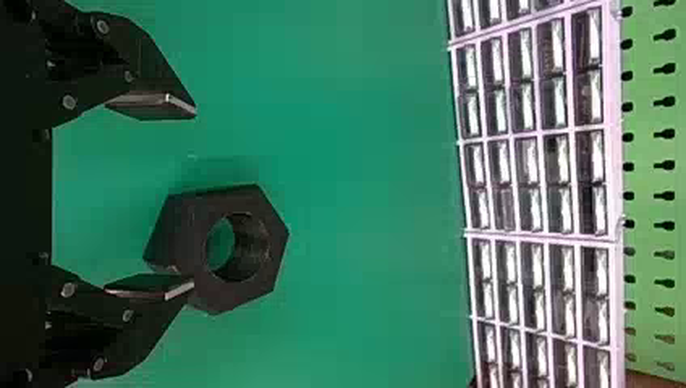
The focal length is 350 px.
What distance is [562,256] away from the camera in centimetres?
53.6

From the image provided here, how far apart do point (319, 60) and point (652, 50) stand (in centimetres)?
53.6

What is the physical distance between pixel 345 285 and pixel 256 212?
0.18m

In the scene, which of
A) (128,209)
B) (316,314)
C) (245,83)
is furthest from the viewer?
(316,314)

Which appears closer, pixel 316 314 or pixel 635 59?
pixel 316 314

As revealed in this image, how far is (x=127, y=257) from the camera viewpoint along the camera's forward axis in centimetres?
24.0

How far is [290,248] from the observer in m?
0.34

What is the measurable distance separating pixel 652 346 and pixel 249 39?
31.27 inches

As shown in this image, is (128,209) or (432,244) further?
(432,244)

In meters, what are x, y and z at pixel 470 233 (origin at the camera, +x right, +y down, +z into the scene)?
(0.227, 0.066, 0.633)

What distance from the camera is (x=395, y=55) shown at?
19.10 inches

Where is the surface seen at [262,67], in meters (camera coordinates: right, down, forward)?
(-0.076, -0.121, 0.323)

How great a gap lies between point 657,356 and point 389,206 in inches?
22.22

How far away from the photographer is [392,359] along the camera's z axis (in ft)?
1.53

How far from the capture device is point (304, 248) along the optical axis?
1.171 feet

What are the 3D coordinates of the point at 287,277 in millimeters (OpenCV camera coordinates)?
(-56, 77, 338)

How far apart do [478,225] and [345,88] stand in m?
0.37

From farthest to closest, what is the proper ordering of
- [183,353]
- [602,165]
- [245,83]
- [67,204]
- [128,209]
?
[602,165]
[245,83]
[183,353]
[128,209]
[67,204]

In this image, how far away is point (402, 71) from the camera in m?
0.50

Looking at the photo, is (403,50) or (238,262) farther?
(403,50)

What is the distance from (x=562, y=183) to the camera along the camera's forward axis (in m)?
0.52

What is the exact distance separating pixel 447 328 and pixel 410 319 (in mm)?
128

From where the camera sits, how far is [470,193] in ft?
2.04
